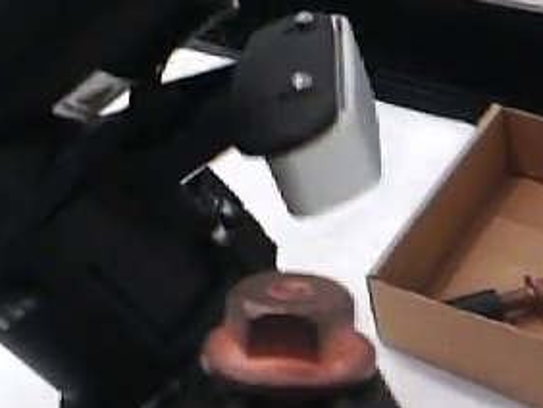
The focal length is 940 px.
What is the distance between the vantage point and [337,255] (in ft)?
1.783

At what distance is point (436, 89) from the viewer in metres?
0.642

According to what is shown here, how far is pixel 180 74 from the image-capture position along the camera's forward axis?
688 millimetres

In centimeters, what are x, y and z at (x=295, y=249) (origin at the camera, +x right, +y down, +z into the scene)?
(1.4, 2.6, 55.2)

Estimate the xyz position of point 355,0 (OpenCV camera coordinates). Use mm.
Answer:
(61, -148, 677)

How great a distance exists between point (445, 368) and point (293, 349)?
15.06 inches

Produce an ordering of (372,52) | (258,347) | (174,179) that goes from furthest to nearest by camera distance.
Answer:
(372,52) > (174,179) > (258,347)

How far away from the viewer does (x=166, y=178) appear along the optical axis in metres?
0.252

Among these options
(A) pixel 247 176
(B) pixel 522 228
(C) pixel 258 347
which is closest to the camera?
(C) pixel 258 347

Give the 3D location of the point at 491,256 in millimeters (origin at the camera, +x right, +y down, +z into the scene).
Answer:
(121, 29, 520)

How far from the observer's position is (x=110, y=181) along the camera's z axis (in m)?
0.253

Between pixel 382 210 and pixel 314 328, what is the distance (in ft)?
1.517

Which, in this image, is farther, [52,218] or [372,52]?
[372,52]

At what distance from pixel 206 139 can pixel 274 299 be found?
0.137 m

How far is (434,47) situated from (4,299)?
468 mm

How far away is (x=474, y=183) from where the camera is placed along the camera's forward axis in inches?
20.58

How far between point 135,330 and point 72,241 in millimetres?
31

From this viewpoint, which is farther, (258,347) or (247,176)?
(247,176)

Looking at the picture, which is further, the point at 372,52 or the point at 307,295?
the point at 372,52

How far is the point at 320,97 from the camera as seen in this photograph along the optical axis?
223mm

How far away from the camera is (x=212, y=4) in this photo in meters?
0.241

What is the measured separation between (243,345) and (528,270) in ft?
1.404

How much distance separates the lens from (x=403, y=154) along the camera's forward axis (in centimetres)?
59.6
